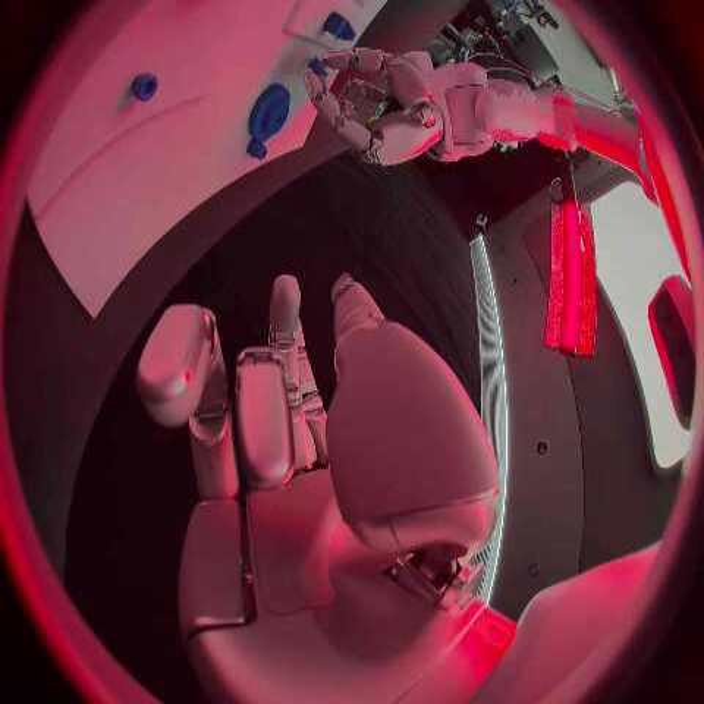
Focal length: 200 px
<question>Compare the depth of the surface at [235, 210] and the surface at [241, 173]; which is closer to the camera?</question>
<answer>surface at [241, 173]</answer>
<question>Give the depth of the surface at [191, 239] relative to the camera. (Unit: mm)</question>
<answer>192</answer>
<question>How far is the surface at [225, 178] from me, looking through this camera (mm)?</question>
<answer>173</answer>
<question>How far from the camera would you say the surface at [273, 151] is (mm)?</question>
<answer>224</answer>
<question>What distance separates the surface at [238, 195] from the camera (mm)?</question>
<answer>244</answer>
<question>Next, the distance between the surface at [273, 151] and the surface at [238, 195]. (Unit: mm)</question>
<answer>77</answer>
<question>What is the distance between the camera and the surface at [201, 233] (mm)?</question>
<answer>208</answer>
